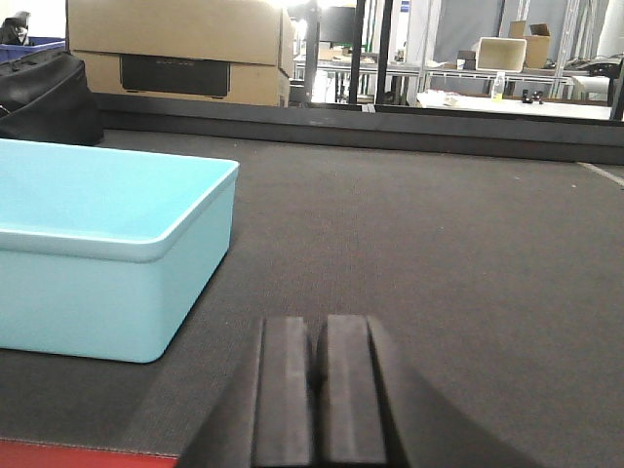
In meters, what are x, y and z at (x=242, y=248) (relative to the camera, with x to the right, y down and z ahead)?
(-0.082, 0.034, 0.556)

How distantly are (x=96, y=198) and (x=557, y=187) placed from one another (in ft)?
2.482

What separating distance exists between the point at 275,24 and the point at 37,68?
48.3 centimetres

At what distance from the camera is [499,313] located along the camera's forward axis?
0.454 meters

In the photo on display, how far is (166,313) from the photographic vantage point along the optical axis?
353mm

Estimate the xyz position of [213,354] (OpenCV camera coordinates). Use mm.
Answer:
(-77, 104, 371)

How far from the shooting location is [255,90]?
111.4cm

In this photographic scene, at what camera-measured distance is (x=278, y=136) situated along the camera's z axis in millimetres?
1115

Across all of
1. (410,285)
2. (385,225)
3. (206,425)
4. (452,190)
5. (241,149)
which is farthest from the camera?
(241,149)

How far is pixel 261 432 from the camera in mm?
75

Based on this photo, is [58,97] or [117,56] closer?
[58,97]

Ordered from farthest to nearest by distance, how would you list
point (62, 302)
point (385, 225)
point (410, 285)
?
point (385, 225), point (410, 285), point (62, 302)

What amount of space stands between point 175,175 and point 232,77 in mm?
640

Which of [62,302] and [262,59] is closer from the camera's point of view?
[62,302]

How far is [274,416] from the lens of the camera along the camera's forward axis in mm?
78

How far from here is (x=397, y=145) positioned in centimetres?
110.1

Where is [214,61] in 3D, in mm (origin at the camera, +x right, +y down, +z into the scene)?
(-225, -356, 1100)

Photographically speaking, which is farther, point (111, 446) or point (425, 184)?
point (425, 184)

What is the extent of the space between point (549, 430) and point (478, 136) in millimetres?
853

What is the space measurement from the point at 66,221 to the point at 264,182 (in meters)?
0.328

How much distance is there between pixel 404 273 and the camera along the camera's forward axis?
52.1 cm

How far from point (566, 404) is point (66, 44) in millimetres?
1191

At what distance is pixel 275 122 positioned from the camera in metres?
1.102
